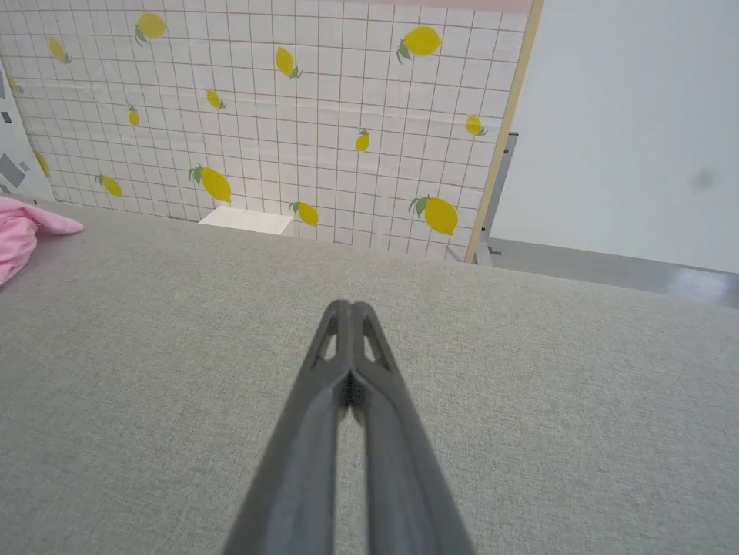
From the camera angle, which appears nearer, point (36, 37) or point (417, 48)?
point (417, 48)

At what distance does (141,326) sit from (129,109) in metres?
0.870

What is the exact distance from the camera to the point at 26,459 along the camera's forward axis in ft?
0.672

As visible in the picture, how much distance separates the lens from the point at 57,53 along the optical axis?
0.848m

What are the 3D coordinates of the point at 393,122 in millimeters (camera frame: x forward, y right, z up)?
(833, 53, 337)

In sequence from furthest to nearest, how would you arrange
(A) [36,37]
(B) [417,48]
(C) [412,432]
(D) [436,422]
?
(A) [36,37], (B) [417,48], (D) [436,422], (C) [412,432]

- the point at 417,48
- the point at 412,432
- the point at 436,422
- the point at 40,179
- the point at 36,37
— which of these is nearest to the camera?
the point at 412,432

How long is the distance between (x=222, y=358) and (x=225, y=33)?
2.610 ft

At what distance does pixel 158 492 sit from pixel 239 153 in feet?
2.849

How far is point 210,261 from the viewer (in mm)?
395

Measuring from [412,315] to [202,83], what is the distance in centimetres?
81.4

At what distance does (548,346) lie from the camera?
0.333 m

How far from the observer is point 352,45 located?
76.6 cm

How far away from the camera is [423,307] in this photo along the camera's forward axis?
36.2 centimetres

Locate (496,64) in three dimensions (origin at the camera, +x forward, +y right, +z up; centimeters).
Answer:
(74.9, 24.4, 41.1)

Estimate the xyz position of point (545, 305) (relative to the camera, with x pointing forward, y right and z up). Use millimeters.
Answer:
(387, 171, -28)

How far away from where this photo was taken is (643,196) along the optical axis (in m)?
1.006

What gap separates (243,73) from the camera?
2.695 feet

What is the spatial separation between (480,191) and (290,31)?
1.747 ft

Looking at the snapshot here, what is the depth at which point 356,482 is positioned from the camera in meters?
0.217

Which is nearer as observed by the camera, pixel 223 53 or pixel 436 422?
pixel 436 422

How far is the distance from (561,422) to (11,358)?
15.80 inches

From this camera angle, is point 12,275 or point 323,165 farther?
point 323,165
